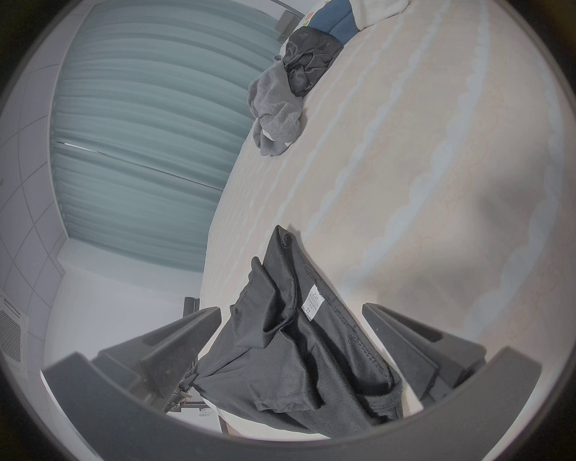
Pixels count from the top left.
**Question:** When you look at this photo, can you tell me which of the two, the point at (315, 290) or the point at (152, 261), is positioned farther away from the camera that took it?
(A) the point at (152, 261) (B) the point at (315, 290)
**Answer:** A

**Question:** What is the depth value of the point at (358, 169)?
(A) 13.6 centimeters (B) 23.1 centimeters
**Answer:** A

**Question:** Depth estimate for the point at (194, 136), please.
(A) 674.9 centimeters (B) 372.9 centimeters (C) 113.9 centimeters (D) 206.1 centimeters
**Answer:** C

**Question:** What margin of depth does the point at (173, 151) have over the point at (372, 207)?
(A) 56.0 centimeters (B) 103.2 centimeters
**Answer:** B

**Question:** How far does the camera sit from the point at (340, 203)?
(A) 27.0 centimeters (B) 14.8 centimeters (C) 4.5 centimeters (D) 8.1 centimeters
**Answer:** B

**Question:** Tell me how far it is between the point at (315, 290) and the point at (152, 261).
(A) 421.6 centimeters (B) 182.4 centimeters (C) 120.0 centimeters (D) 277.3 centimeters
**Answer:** D

